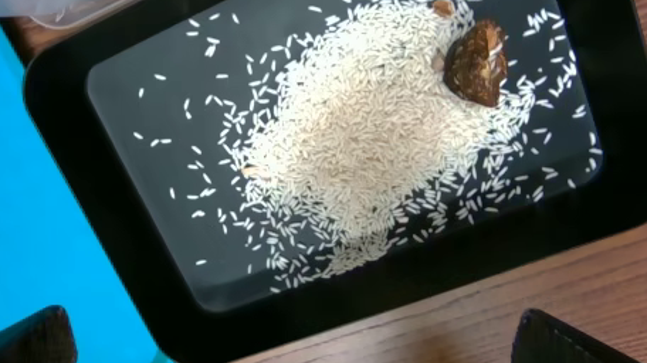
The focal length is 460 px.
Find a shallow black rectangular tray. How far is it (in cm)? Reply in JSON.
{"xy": [56, 124], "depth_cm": 23.5}
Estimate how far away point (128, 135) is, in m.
0.26
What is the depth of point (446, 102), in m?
0.24
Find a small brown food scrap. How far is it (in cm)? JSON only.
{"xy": [443, 9], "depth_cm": 23.0}
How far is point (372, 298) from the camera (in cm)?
24.4
